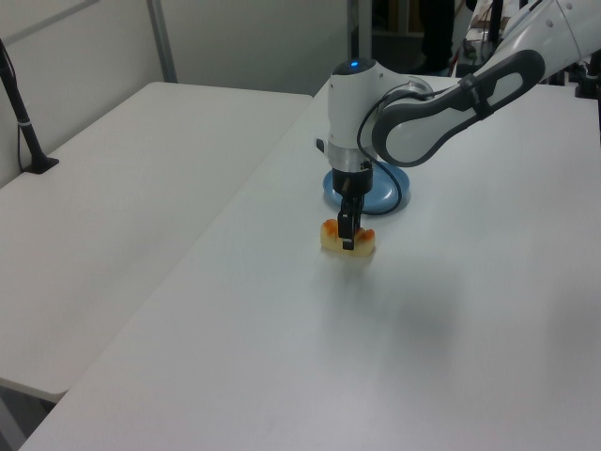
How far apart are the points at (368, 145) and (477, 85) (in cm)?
21.6
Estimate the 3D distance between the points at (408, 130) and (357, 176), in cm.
18.1
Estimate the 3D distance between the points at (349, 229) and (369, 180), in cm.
9.4
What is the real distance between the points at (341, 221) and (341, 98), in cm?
22.3
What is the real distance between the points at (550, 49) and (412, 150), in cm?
23.2
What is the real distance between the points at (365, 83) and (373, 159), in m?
0.143
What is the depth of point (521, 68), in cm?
79.3
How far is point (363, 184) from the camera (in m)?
1.011
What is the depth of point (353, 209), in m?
1.034
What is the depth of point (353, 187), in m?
1.009
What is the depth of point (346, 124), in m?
0.932
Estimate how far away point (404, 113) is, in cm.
83.8
